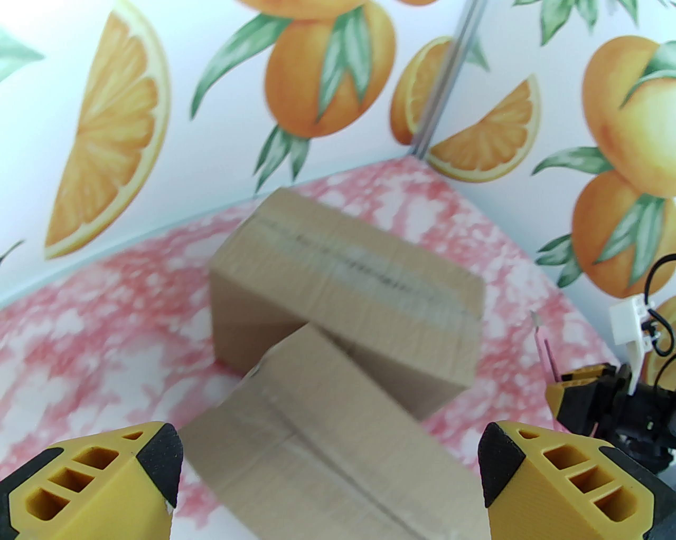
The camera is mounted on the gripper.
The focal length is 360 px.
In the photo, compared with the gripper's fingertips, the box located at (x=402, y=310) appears higher.
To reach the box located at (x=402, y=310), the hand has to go right.
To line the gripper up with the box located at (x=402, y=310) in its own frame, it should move 73 mm to the right and 75 mm down.
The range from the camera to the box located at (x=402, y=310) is 284 mm.
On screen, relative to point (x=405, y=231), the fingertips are lower.
